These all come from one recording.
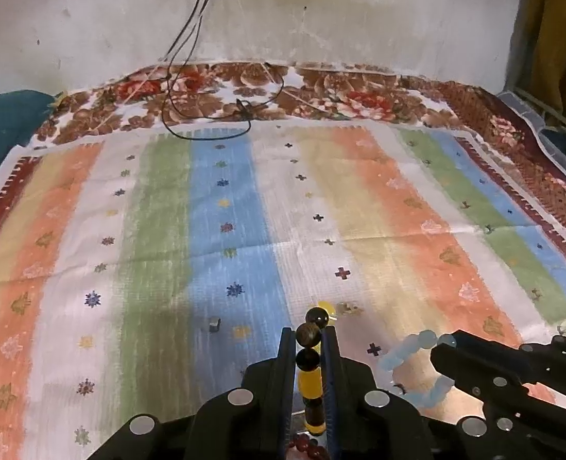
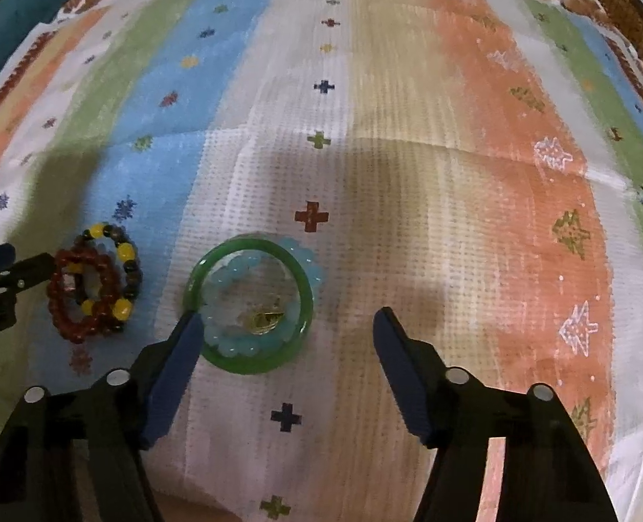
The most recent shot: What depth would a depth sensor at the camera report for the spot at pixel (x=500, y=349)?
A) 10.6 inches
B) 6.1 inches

B

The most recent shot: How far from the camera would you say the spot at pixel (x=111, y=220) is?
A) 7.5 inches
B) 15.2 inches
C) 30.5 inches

A

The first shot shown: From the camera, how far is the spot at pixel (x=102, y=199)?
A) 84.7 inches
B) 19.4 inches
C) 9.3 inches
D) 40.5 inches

B

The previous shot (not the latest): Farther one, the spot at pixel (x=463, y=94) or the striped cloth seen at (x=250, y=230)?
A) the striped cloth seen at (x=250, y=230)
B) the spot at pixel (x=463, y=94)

B

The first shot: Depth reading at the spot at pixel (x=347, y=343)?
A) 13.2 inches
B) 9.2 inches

A

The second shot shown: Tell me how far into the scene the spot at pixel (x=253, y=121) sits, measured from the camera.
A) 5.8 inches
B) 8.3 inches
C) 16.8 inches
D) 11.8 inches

B

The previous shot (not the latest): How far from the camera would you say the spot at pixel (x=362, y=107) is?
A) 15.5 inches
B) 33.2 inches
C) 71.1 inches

B

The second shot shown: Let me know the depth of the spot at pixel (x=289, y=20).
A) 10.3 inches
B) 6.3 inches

A

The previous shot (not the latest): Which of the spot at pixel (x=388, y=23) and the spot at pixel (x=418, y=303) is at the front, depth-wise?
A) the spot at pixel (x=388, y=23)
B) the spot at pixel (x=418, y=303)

B

